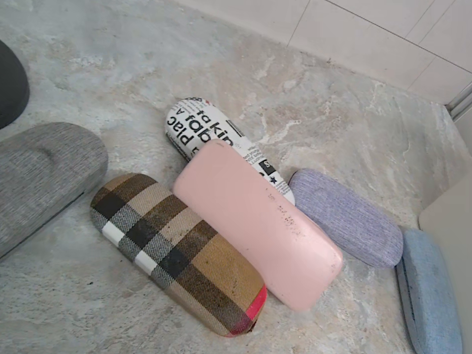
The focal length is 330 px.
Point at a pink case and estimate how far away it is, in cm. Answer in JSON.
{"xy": [220, 186], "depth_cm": 29.6}
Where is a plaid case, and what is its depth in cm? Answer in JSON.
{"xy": [144, 219], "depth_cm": 25.9}
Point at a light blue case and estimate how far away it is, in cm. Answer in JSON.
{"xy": [428, 302], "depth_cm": 37.1}
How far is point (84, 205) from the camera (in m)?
0.277
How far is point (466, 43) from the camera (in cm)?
64.6
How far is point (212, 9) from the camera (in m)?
0.499
